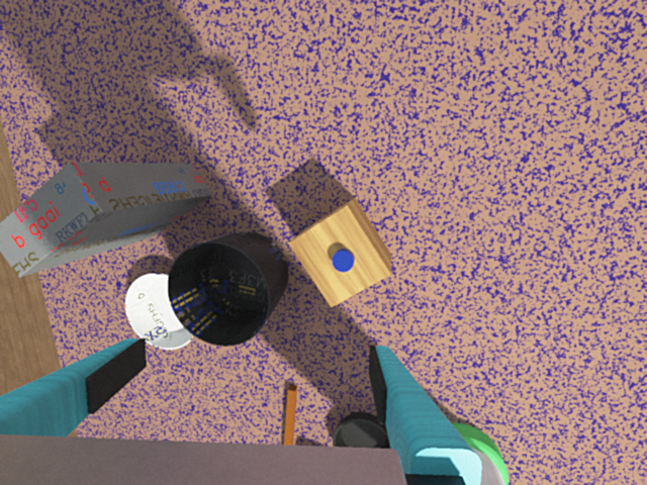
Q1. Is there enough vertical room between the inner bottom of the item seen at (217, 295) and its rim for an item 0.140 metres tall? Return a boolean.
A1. False

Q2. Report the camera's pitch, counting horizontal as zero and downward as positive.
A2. 74 degrees

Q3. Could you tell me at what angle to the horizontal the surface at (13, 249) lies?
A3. 0 degrees

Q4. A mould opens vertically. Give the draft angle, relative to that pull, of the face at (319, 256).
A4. 90 degrees

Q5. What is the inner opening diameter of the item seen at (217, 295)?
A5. 0.088 metres

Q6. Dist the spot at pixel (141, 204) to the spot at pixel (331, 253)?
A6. 0.138 metres

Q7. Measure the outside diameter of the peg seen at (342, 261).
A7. 0.016 metres

